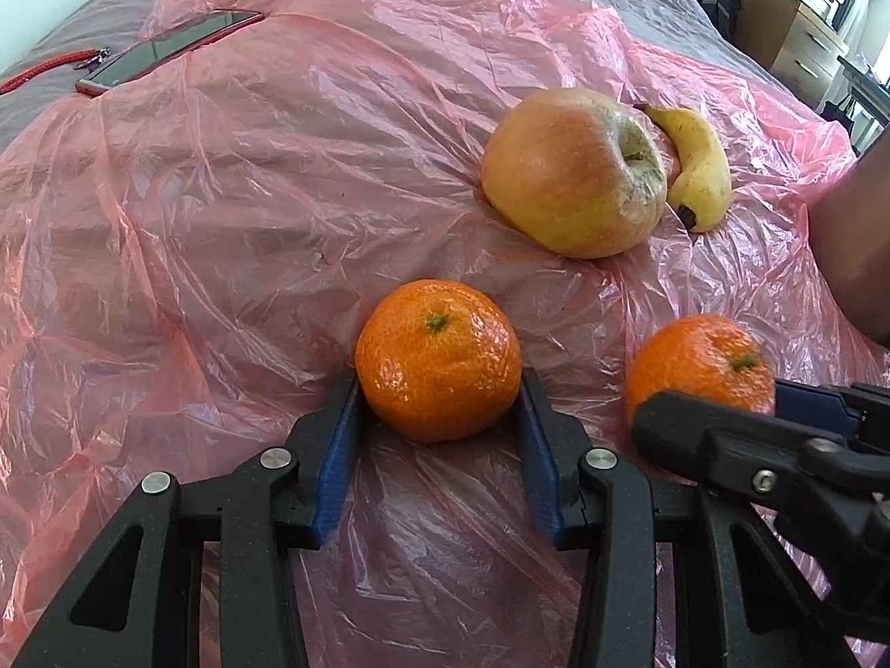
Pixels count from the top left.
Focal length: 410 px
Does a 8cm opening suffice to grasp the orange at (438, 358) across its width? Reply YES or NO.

YES

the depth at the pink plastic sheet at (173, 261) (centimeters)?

About 10.9cm

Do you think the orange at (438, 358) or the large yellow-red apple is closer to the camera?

The orange

